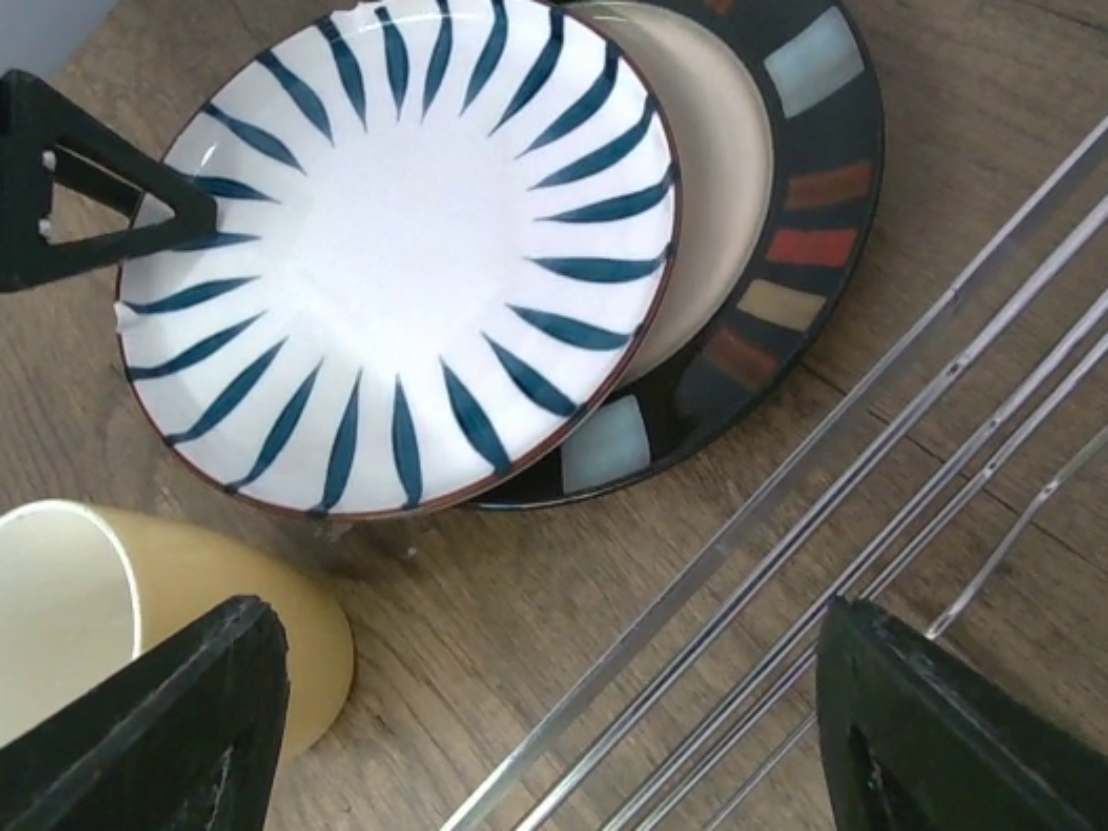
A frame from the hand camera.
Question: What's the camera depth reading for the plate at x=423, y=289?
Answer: The photo places the plate at x=423, y=289 at a depth of 29.3 cm.

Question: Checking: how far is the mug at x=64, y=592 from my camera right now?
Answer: The distance between the lens and the mug at x=64, y=592 is 23.4 cm.

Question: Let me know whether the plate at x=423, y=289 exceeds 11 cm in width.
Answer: yep

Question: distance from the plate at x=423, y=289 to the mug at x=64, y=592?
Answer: From the plate at x=423, y=289 to the mug at x=64, y=592 it is 14.5 cm.

